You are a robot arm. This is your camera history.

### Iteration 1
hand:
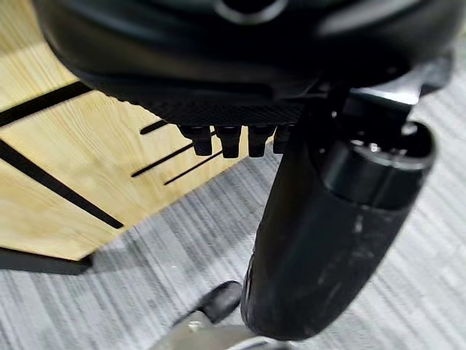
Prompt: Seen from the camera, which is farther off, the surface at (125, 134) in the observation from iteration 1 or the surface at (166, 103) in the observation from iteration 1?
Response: the surface at (125, 134) in the observation from iteration 1

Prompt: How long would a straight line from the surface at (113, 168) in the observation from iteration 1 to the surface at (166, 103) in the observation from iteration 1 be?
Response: around 0.301m


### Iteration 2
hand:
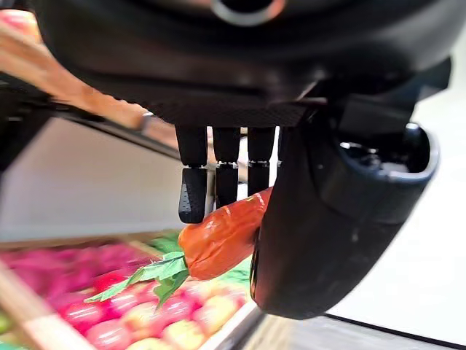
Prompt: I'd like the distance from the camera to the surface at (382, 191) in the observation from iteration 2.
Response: around 0.056m

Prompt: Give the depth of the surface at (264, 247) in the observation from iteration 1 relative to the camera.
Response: around 0.075m

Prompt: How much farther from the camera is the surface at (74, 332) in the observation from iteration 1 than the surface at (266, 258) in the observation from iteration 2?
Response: 0.455m

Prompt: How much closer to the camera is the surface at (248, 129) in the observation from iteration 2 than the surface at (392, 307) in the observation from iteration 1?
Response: 0.476m

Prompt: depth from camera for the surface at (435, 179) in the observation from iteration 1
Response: around 0.812m

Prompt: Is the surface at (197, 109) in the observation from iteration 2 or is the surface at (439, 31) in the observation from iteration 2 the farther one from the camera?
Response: the surface at (197, 109) in the observation from iteration 2

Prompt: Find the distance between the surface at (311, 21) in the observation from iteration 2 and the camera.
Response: around 0.042m

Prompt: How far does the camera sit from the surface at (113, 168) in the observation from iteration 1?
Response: around 0.319m

